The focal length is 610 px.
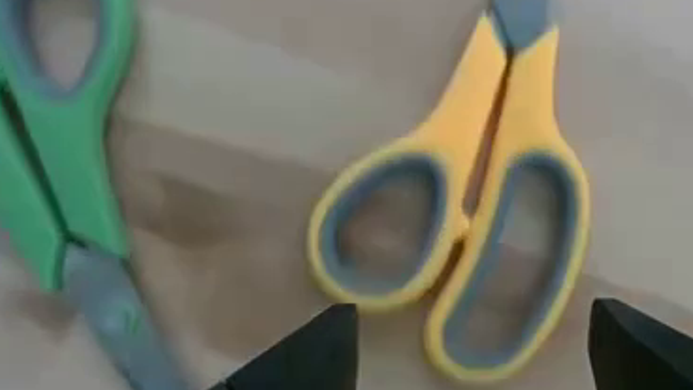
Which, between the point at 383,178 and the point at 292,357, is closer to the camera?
the point at 292,357

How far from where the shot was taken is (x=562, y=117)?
177 millimetres

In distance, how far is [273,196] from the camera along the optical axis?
0.597 ft

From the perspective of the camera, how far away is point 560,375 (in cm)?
16.9

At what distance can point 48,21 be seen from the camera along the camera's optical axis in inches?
7.46

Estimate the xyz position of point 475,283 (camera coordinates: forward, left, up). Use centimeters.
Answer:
(17.1, -3.7, -2.5)

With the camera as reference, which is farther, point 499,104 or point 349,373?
point 499,104

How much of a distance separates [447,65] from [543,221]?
54mm

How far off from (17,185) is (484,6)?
0.140 metres

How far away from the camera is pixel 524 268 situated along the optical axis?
0.174m

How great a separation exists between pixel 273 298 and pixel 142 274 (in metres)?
0.038

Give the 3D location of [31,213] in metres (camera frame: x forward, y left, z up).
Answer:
(0.176, 0.083, -0.005)

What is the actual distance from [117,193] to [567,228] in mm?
130

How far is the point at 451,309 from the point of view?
6.67 inches

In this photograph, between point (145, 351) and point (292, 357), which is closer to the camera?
point (292, 357)

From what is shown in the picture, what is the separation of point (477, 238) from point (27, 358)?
0.432 ft

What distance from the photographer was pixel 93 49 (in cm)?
18.6

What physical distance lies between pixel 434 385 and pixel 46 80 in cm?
13.8

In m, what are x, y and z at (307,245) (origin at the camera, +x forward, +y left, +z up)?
(0.178, 0.010, -0.015)

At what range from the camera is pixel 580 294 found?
17.1cm

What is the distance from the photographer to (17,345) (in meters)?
0.184
